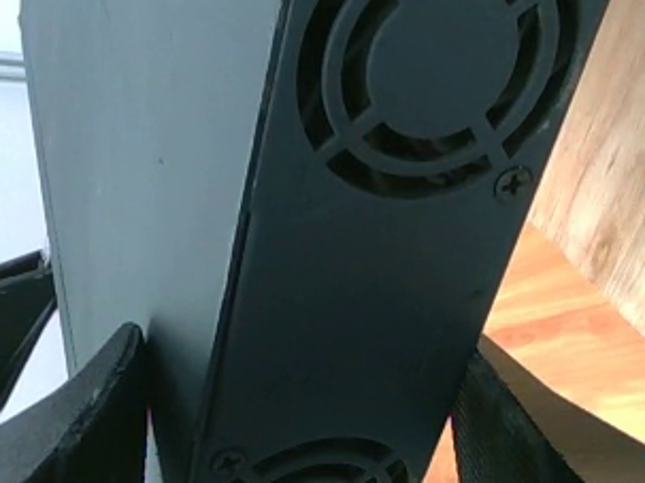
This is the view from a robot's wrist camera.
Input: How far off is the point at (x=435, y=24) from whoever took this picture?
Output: ~9cm
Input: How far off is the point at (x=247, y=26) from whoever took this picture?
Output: ~9cm
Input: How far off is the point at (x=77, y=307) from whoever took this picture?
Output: ~24cm
